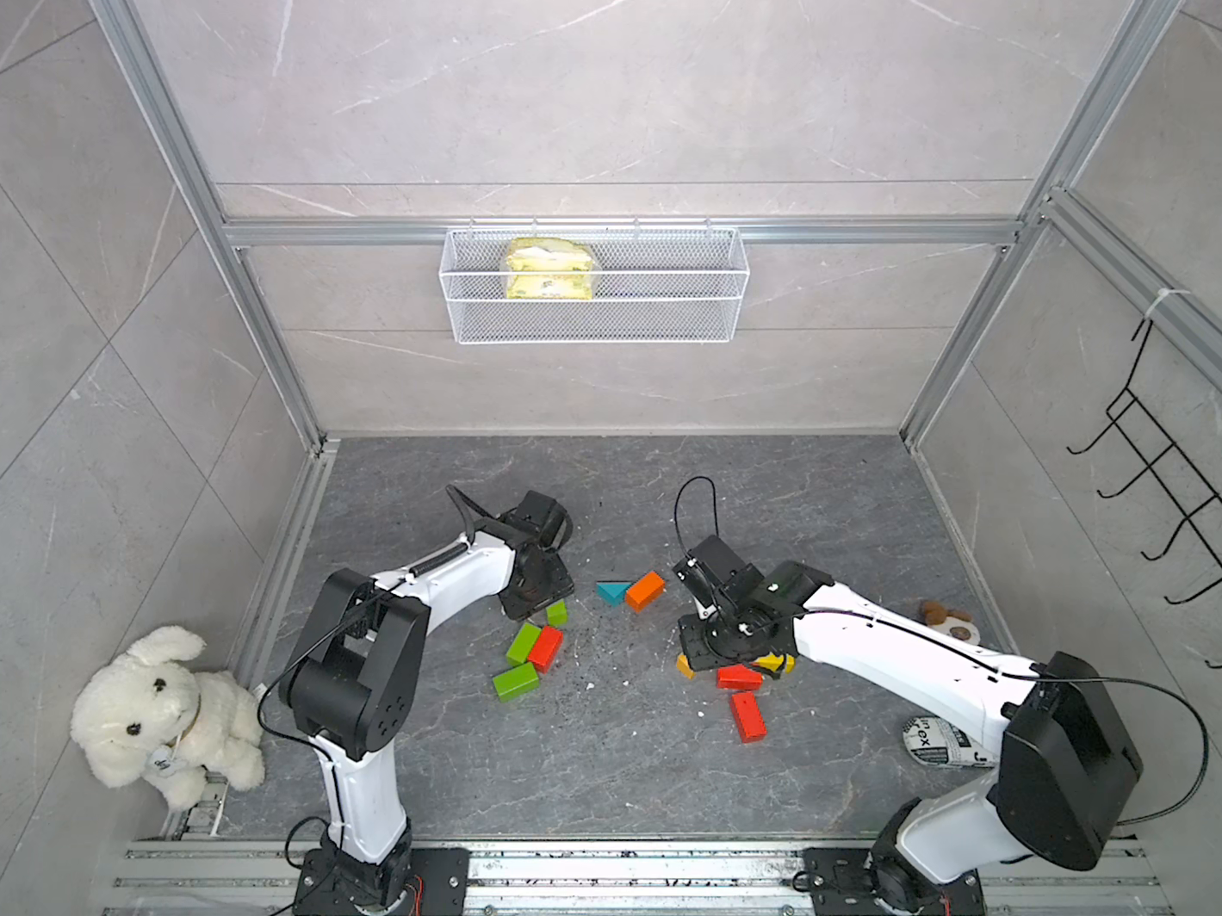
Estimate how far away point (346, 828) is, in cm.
60.9
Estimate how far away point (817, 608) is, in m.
0.57
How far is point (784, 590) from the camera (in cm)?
60.0
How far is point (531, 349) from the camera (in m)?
1.12
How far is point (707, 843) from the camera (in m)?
0.79
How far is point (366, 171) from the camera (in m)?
0.89
